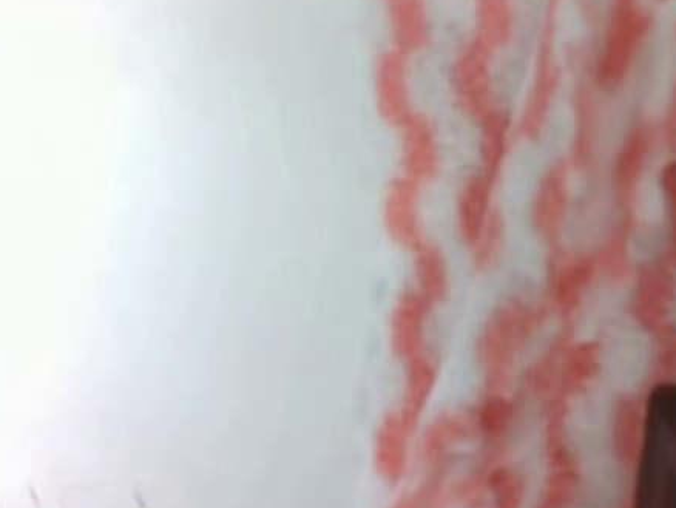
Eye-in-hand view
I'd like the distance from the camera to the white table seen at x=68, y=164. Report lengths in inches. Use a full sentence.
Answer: Measured from the camera, the white table seen at x=68, y=164 is 8.0 in away.
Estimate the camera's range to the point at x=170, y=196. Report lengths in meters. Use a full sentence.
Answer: In this image, the depth of the point at x=170, y=196 is roughly 0.194 m.
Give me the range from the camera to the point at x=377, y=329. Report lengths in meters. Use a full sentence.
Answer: The z-distance from the camera to the point at x=377, y=329 is 0.172 m.
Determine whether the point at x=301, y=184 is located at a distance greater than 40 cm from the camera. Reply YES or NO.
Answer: NO.
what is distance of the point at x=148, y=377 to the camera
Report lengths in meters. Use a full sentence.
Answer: From the viewpoint of this photo, the point at x=148, y=377 is 0.204 m away.
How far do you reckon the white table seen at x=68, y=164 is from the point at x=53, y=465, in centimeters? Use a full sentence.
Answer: The white table seen at x=68, y=164 and the point at x=53, y=465 sit about 7.1 cm from each other.
